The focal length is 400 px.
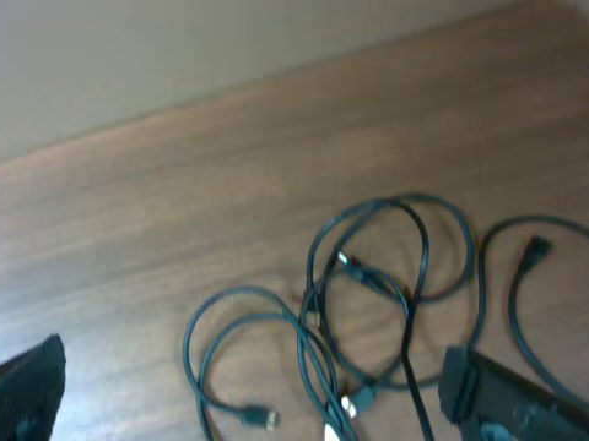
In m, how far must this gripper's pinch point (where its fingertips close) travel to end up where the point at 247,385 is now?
0.28

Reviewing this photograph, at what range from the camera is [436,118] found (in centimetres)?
48.5

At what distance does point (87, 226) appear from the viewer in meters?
0.44

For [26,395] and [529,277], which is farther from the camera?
[529,277]

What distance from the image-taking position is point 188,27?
1.476 ft

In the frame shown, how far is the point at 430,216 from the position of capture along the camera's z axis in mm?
419

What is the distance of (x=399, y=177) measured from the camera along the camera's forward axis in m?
0.45

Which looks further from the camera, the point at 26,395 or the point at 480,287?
the point at 480,287

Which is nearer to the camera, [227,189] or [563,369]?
[563,369]

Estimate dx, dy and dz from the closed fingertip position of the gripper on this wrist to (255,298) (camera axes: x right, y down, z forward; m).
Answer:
(-0.029, 0.041, 0.291)

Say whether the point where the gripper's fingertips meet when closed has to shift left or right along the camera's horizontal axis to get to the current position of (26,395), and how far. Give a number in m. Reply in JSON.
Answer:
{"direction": "left", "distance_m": 0.045}

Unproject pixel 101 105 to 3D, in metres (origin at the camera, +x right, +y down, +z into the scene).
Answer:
(-0.251, -0.149, 0.495)

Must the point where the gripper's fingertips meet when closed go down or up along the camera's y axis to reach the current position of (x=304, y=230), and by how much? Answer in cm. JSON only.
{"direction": "up", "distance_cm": 2.4}

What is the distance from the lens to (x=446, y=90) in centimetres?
50.7

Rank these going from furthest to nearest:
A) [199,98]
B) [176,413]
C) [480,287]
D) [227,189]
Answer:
[199,98]
[227,189]
[480,287]
[176,413]

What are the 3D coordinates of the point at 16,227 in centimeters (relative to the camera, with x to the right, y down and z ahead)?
(-33.6, 0.8, 45.1)

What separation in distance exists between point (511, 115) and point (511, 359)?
28.0cm

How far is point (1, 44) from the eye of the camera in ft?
1.30

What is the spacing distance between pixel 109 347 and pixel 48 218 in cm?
19.2

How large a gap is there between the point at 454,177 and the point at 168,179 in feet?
1.06

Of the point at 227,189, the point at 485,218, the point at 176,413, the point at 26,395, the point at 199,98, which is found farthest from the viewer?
the point at 199,98

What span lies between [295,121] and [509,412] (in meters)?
0.46

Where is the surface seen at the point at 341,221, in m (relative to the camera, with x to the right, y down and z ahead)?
(0.048, 0.001, 0.423)

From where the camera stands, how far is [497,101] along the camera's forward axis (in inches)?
19.37

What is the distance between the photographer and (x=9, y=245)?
438 mm

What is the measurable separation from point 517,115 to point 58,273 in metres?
0.55

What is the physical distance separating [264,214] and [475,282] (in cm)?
21.5
